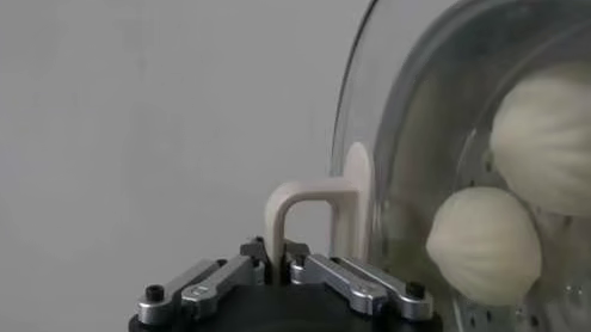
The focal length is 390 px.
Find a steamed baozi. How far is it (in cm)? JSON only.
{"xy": [484, 245], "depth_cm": 24.1}
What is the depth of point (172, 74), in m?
0.493
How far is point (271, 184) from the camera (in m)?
0.514
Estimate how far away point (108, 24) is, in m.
0.487
